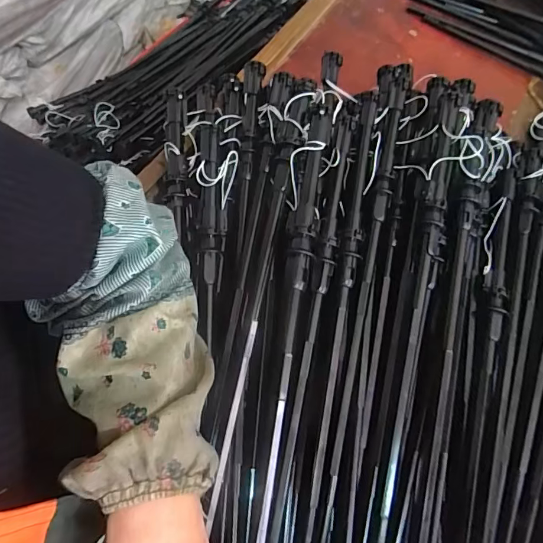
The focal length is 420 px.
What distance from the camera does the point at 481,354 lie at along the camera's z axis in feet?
1.24

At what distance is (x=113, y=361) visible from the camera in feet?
0.79

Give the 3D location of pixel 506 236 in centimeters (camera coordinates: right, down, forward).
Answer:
(22.6, -3.6, 40.9)

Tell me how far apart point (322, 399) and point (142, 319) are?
0.525 feet

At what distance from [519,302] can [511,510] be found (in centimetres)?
17.0

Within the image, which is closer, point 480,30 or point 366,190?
point 366,190

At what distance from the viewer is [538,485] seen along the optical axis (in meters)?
0.35

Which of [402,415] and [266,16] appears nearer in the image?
[402,415]

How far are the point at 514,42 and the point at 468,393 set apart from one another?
514 millimetres

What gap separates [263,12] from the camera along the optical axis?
0.82 meters

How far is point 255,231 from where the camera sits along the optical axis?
342mm

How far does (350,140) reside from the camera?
376 mm

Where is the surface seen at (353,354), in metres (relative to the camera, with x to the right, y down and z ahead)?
(0.065, 0.065, 0.344)

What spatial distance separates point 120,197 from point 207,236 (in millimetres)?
107

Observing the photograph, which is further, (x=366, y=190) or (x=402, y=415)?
(x=366, y=190)

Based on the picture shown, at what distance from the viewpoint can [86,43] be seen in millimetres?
1072

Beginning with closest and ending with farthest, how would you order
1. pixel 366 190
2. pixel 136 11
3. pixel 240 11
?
pixel 366 190, pixel 240 11, pixel 136 11

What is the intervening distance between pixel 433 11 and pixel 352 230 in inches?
17.89

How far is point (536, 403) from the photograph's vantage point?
1.210 feet

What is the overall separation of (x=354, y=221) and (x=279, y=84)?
0.479 ft

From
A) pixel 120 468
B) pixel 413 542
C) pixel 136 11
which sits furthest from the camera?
pixel 136 11

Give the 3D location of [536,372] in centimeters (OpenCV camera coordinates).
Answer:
(23.0, 8.5, 37.7)

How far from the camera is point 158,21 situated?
124.9cm
